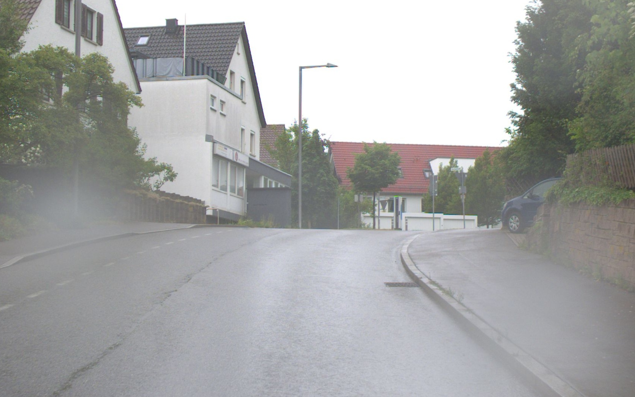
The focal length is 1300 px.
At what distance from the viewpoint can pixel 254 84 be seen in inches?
2805

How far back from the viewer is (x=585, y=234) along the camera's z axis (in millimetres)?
20703

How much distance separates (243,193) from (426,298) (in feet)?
147

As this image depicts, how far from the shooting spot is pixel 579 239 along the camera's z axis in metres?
21.3

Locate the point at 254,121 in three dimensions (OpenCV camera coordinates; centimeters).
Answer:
(-344, -416, 7081)

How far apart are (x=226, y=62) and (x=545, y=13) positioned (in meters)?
30.1

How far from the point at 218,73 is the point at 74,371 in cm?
5338

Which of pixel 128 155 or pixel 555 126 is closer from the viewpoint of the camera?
pixel 555 126

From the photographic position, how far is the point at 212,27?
230ft

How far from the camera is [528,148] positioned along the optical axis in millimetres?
41915

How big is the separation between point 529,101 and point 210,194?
22376 mm

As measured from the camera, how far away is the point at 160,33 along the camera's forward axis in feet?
231

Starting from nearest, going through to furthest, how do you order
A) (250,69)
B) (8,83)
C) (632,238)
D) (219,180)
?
(632,238), (8,83), (219,180), (250,69)

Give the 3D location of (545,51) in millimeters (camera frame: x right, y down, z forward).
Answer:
(7247, -4632, 41337)

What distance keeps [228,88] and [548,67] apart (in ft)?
84.4

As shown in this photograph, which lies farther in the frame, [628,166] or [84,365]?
[628,166]

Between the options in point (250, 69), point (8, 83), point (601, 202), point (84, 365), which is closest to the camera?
point (84, 365)

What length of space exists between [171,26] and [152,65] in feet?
31.8

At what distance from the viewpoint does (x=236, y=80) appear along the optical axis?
222 ft

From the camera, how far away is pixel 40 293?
1720 cm

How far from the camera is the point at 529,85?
40.2 metres

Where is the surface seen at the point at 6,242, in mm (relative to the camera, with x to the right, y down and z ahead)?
(-6397, 895, 26587)

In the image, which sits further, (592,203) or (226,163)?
(226,163)
